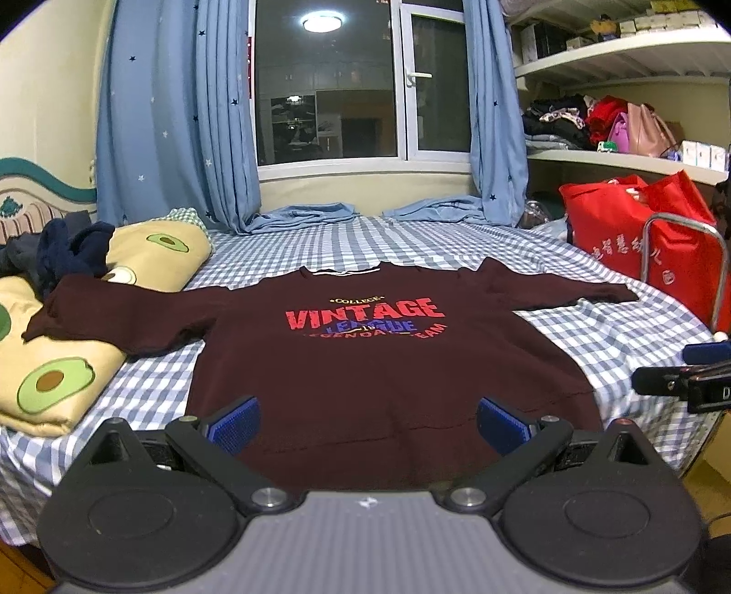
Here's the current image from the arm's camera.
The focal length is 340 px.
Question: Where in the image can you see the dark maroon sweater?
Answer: 366,366

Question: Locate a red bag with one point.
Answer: 649,237

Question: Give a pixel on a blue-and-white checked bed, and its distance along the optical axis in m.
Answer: 594,338, 0.494 m

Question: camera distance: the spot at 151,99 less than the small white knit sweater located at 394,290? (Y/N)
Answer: No small white knit sweater visible.

